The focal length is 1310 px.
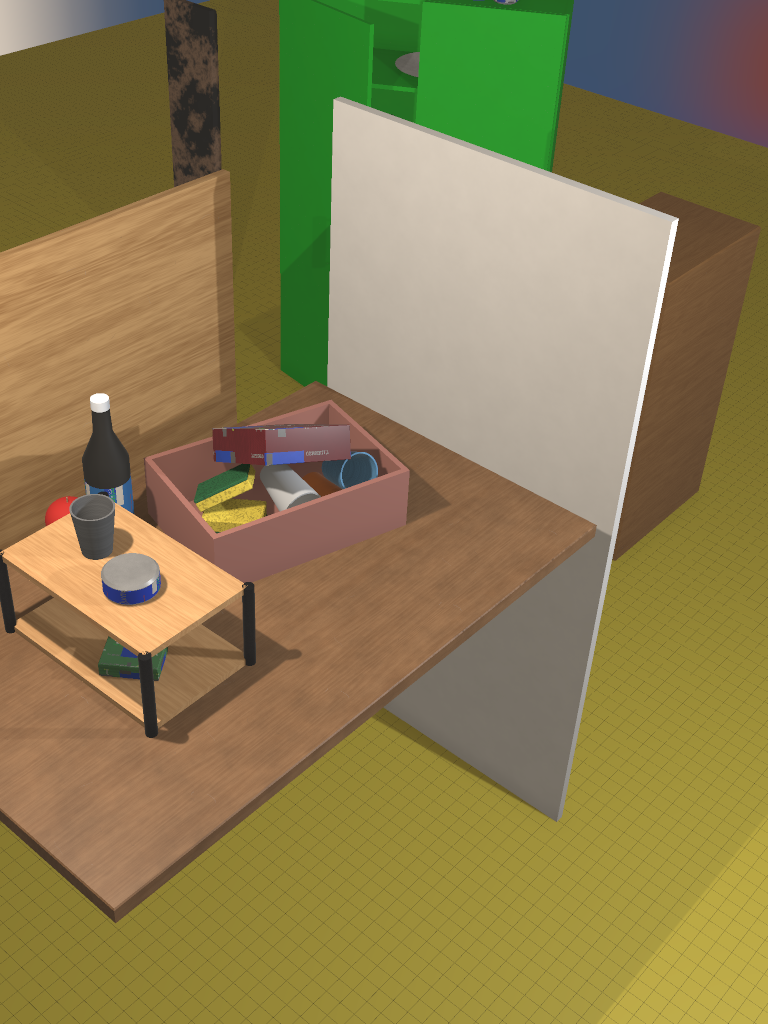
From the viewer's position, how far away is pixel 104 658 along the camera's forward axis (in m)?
1.983

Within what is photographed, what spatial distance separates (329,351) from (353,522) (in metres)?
0.582

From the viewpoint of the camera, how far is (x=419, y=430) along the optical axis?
8.660ft

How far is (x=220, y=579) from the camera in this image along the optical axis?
195.8 cm

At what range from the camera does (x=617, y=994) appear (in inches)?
101.46

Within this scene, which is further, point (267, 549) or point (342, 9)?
point (342, 9)

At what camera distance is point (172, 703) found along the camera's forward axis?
76.76 inches

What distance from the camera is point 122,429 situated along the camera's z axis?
270.2 cm

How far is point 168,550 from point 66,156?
417.9cm

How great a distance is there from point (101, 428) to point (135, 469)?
0.703 metres

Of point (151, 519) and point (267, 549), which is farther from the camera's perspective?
point (151, 519)

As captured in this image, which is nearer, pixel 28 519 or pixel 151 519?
pixel 151 519

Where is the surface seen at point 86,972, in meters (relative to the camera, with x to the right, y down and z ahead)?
(-0.583, 0.903, 2.563)

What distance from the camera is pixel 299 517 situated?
85.61 inches

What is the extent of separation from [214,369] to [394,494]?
0.740 metres

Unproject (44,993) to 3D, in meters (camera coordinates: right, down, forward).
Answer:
(-0.655, 0.929, 2.524)

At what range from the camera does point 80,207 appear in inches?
209.13
